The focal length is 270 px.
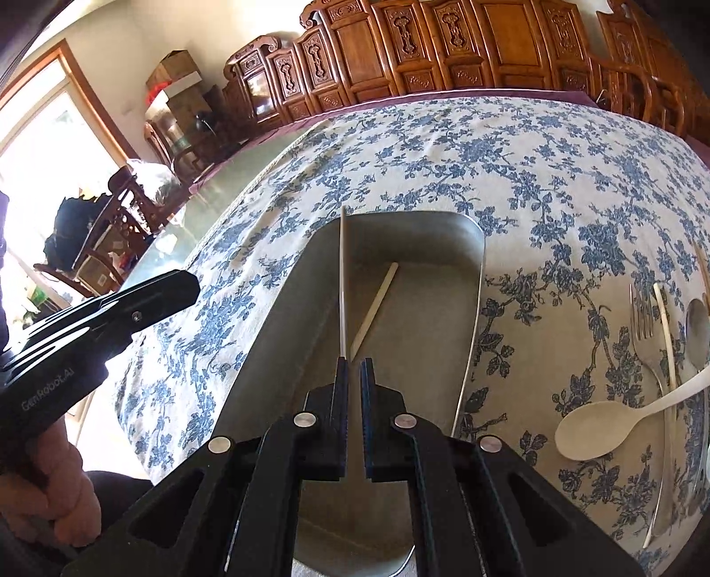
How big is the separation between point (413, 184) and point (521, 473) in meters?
0.30

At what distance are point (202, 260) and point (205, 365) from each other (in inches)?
8.22

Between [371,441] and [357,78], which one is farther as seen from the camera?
[357,78]

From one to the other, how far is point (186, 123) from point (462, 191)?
1936mm

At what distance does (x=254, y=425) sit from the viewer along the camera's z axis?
0.500ft

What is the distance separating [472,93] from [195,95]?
1764mm

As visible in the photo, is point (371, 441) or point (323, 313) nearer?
point (371, 441)

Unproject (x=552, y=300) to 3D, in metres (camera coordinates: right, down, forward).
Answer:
(0.140, 0.000, 0.155)

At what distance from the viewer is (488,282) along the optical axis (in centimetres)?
18.4

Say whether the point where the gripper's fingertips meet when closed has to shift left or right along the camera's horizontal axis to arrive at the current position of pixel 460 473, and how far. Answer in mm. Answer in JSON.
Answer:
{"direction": "right", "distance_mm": 30}

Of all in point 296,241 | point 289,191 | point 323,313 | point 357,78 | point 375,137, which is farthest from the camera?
point 357,78

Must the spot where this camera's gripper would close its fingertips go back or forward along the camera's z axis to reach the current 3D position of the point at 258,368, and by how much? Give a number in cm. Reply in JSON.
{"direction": "forward", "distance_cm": 3.0}

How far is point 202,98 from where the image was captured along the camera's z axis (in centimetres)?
132.1

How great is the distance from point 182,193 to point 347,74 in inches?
49.37

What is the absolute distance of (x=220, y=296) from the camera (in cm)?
29.8

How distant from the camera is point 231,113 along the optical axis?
1455 millimetres

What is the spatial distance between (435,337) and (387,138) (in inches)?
14.64

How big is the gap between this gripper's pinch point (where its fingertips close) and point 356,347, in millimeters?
64

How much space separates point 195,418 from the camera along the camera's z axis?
0.21 meters

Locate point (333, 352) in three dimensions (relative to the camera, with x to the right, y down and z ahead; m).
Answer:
(-0.015, 0.039, 0.198)

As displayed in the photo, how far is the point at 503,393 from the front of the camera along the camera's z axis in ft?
0.45

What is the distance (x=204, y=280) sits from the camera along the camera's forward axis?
0.34 m

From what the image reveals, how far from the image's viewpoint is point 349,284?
8.99 inches

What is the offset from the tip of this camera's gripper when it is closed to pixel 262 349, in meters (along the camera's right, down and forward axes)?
(-0.058, -0.005, 0.032)

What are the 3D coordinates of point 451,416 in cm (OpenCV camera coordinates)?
(5.7, 6.8, 14.3)

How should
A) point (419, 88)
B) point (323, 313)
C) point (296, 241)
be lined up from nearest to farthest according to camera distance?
point (323, 313) < point (296, 241) < point (419, 88)

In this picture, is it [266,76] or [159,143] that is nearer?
[266,76]
